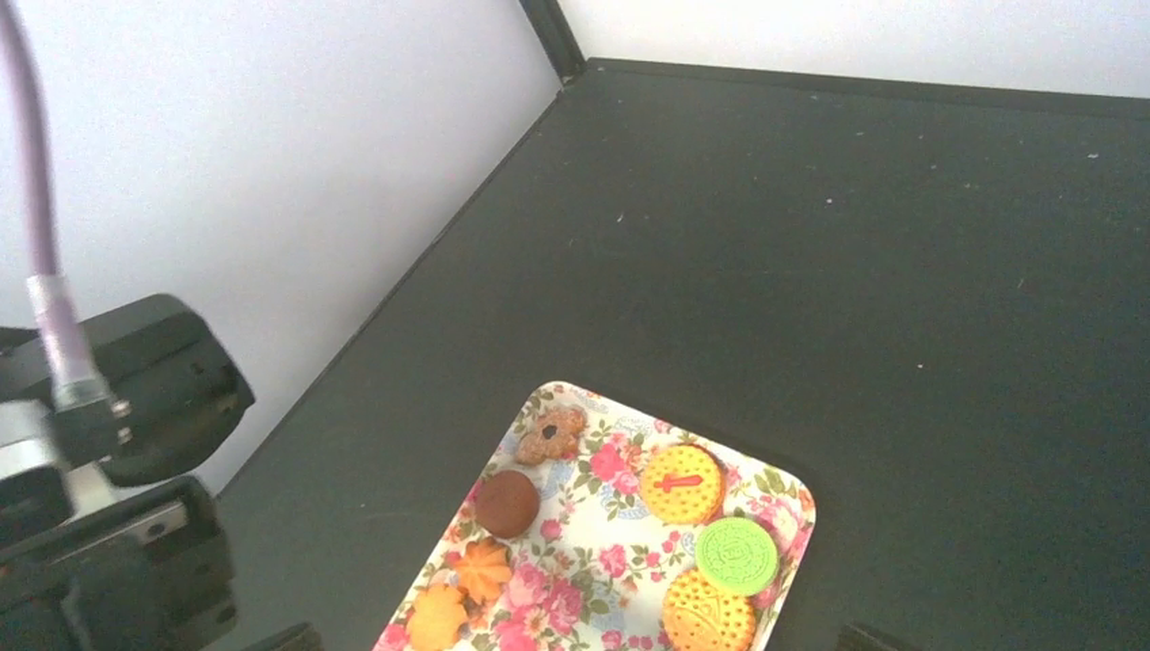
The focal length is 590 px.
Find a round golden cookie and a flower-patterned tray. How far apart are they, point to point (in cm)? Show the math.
Round golden cookie: pixel (681, 482), depth: about 35.2 cm
Flower-patterned tray: pixel (601, 556), depth: about 36.3 cm
Difference across the image: about 6.8 cm
Depth difference = 36.3 - 35.2 = 1.1 cm
Distance = sqrt(difference across the image^2 + depth difference^2) = sqrt(6.8^2 + 1.1^2) = 6.9 cm
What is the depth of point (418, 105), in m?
0.634
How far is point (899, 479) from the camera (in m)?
0.318
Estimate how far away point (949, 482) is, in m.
0.307
